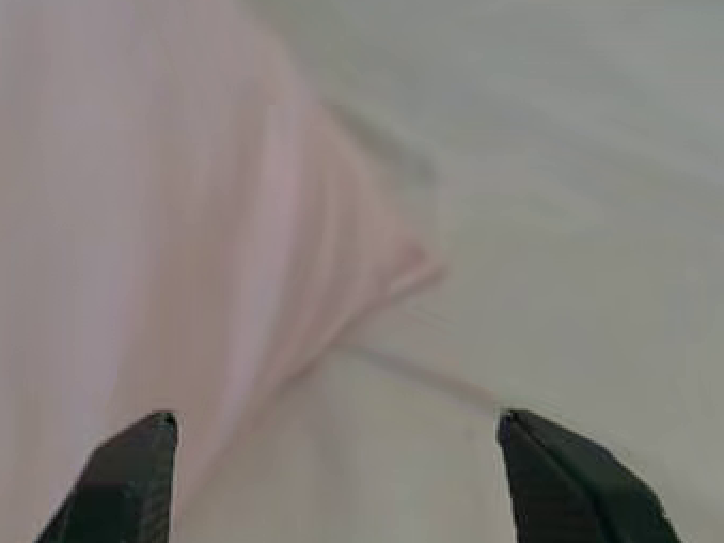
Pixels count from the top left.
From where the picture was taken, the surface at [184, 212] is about 0.27 meters away.
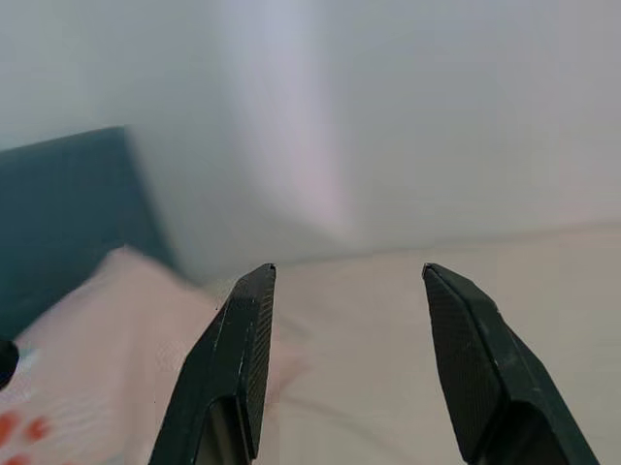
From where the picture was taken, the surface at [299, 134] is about 0.87 meters away.
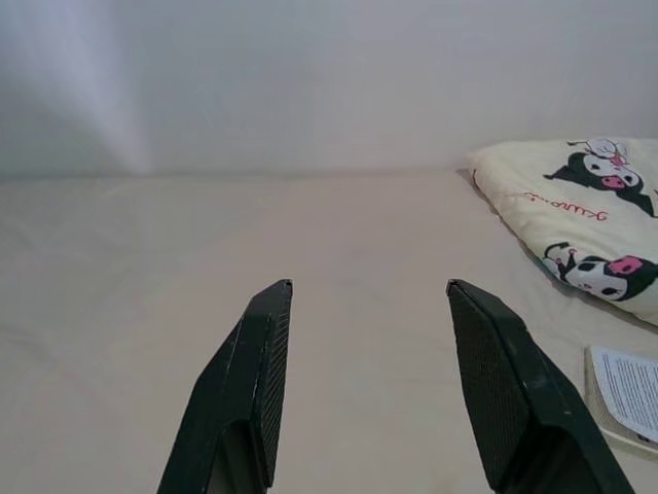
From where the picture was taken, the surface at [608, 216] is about 0.72 meters away.
